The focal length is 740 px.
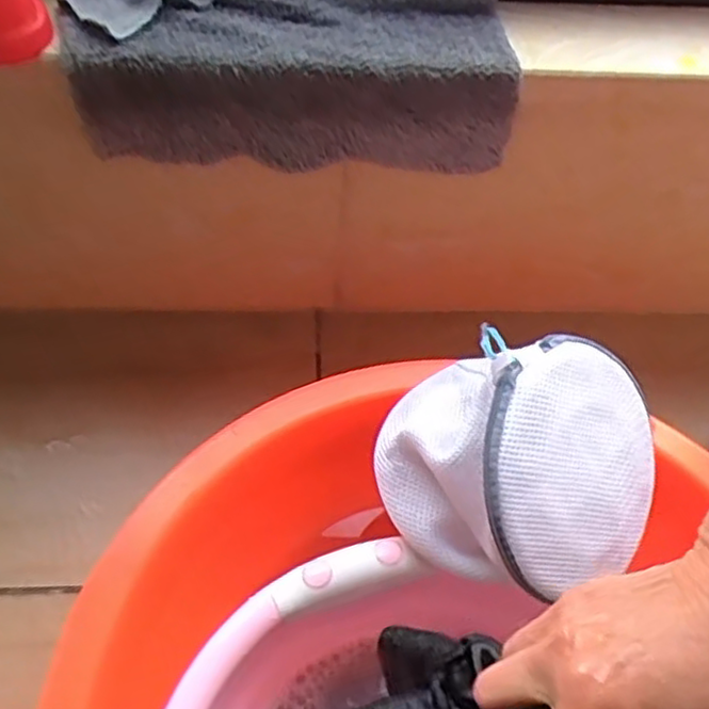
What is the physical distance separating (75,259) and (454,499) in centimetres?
43.6

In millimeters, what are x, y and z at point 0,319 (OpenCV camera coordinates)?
(-365, -36, 762)

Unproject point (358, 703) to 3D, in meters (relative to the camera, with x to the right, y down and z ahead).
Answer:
(0.003, 0.250, 0.528)

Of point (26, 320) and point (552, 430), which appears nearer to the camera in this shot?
point (552, 430)

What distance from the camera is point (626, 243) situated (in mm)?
702

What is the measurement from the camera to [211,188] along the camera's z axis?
62.5 centimetres

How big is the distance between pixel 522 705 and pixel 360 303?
0.512 metres

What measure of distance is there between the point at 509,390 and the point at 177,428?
1.238 ft

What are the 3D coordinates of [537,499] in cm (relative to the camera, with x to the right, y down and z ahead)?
(11.0, 8.7, 44.6)

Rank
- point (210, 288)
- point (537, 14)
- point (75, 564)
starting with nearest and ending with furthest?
1. point (537, 14)
2. point (75, 564)
3. point (210, 288)

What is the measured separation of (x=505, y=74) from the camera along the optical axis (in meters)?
0.522

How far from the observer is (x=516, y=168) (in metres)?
0.613

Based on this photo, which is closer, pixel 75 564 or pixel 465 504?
pixel 465 504

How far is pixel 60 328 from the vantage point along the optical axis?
0.751 m

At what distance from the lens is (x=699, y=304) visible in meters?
0.767

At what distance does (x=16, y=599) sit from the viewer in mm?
606

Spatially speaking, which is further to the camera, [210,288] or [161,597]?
[210,288]

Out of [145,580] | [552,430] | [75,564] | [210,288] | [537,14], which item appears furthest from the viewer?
[210,288]

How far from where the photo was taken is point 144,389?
727 mm

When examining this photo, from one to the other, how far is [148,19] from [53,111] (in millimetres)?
96

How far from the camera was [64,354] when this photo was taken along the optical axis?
736mm

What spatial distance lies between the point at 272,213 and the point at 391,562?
331 mm

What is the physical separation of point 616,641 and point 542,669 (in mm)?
34
